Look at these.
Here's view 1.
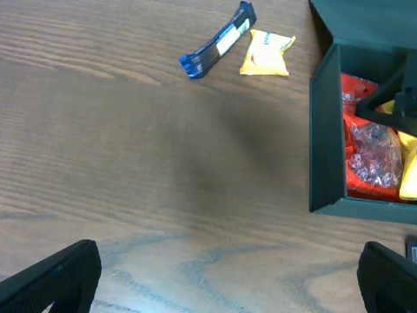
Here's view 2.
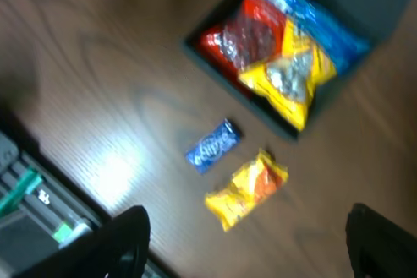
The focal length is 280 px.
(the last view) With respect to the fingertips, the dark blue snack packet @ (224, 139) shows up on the left side of the frame.
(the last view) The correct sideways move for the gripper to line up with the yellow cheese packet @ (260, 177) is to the right.
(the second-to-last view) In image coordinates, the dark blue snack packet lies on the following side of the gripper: left.
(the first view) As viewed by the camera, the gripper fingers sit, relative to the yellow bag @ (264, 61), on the left.
